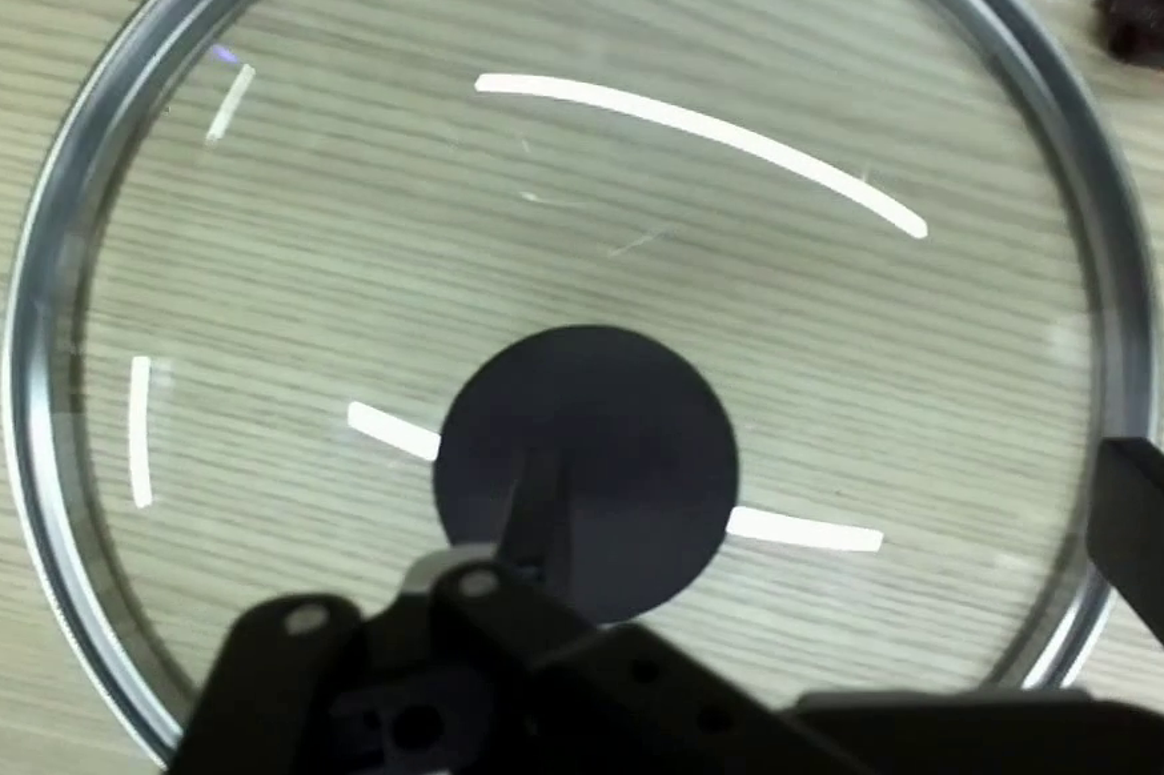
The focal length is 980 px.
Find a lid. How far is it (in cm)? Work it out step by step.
Location: (695, 125)
Opposite edges: (7, 348), (1144, 253)
Apparent size = sqrt((1144 - 7)^2 + (348 - 253)^2) = 1141 px
True size ≈ 28.3 cm
Distance = focal length * true size / apparent size = 980 * 28.3 / 1141 = 24.3 cm
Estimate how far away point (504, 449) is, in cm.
18.1
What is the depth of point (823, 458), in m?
0.254
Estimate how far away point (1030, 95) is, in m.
0.241
